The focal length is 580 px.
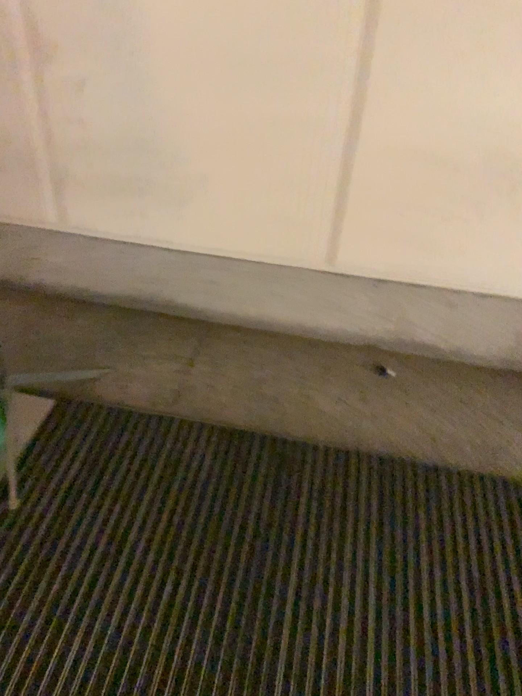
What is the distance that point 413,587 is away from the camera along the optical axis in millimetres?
1405

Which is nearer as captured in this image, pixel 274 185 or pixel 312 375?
pixel 274 185

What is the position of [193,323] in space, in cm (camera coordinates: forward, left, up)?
(212, 24, 6)

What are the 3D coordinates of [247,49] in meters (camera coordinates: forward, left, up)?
(1.52, 0.03, 0.76)

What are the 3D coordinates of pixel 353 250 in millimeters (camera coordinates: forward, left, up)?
(1866, -300, 290)

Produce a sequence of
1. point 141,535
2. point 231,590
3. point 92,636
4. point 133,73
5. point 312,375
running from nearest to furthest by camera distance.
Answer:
point 92,636 → point 231,590 → point 141,535 → point 133,73 → point 312,375

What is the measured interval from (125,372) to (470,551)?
45.3 inches

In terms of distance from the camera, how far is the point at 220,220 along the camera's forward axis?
1863 mm

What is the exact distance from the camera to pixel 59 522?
4.87 feet

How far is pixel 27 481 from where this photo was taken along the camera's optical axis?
1.57 meters

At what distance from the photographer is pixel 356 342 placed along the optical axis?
6.82 ft

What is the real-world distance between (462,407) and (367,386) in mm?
307

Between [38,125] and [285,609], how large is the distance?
1.51 meters

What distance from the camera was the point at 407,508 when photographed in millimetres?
1575

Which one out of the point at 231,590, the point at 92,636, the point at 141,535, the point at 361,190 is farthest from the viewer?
the point at 361,190

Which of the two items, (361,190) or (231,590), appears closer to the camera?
(231,590)

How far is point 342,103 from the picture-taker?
5.18 feet

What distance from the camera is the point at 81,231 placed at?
1962 mm

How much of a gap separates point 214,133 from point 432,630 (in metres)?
1.41

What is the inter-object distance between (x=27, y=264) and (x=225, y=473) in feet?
3.58

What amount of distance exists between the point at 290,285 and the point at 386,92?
2.25 ft

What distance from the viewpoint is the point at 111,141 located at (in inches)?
68.4

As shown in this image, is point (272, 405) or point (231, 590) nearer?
point (231, 590)
